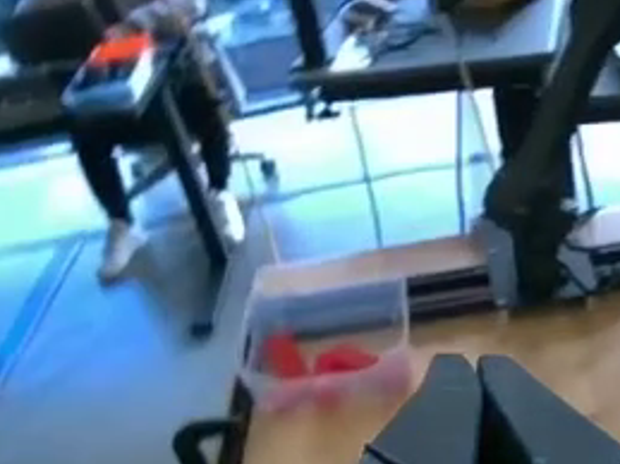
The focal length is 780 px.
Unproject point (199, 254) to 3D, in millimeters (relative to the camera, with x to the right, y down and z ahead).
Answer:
(-411, 90, 3047)

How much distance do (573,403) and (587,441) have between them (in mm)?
811

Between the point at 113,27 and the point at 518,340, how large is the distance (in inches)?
83.83

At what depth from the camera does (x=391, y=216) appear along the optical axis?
9.036 feet

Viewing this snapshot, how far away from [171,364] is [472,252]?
1.57m

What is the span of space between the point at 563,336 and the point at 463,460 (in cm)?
90.4

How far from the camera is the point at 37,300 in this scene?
305.6 centimetres

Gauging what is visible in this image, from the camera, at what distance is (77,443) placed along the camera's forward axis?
7.491 feet

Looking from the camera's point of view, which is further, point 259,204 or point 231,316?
point 259,204

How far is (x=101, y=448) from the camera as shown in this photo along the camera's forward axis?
2.23 m

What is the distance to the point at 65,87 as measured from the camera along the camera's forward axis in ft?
7.55

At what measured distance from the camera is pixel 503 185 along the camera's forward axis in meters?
0.89

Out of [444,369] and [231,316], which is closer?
[444,369]

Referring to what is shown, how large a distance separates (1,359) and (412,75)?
2.08 m

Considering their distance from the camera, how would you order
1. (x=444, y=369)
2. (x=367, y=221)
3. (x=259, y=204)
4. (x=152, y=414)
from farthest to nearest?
(x=259, y=204) → (x=367, y=221) → (x=152, y=414) → (x=444, y=369)

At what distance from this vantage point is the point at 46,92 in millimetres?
2295

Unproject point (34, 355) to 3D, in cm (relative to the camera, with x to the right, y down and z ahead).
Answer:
(-92.0, 42.1, 273.6)

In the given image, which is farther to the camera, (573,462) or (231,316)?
(231,316)

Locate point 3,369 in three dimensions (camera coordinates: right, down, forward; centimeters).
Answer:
(-100.8, 46.2, 269.9)

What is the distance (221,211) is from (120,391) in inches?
30.84

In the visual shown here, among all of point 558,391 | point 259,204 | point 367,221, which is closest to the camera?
point 558,391

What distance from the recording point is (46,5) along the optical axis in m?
2.61

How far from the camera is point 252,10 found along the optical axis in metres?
3.51
